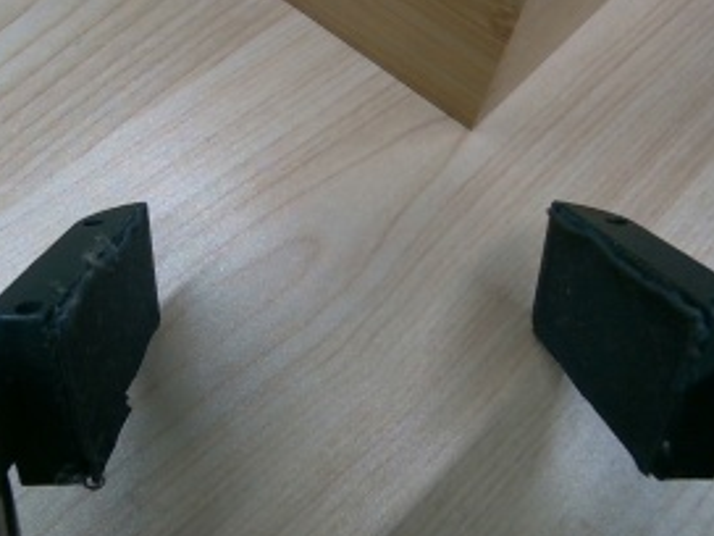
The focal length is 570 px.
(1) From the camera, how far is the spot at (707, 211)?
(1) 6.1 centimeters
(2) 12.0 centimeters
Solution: 2
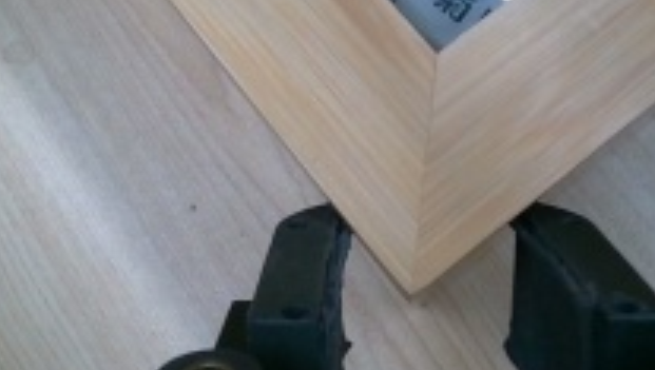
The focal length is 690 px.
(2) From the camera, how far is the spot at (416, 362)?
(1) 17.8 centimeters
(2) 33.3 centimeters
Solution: 1
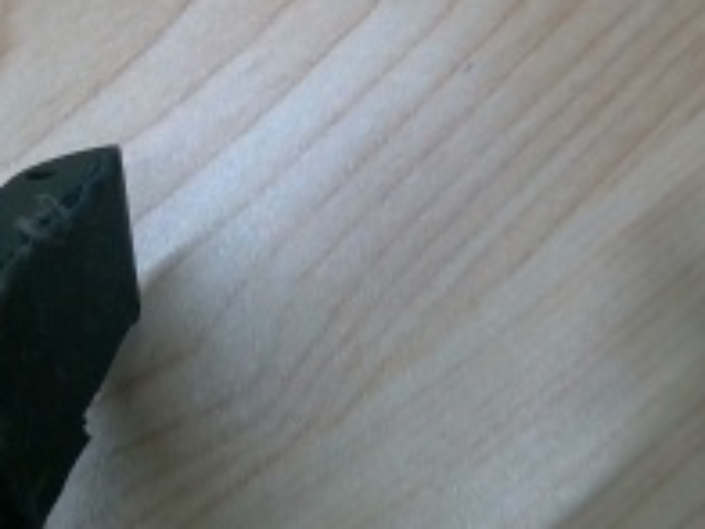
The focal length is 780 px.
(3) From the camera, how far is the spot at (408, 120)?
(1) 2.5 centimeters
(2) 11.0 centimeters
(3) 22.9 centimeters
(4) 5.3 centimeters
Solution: 2
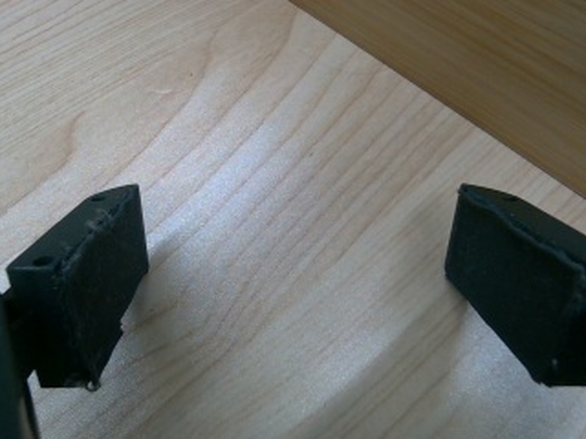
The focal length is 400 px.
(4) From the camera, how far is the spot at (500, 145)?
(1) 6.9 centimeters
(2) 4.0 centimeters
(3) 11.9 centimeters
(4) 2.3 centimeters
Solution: 3
